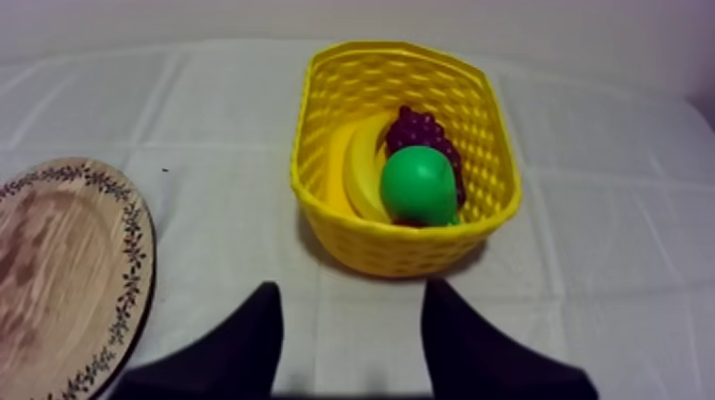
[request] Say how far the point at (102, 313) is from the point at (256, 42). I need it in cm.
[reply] ~42.2 centimetres
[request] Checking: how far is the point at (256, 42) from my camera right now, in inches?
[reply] ~21.9 inches
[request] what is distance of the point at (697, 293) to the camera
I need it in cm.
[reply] ~38.2 centimetres
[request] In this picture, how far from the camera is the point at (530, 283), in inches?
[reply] ~14.8 inches
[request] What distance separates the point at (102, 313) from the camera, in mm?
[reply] ~307 millimetres
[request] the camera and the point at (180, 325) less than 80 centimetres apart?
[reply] yep
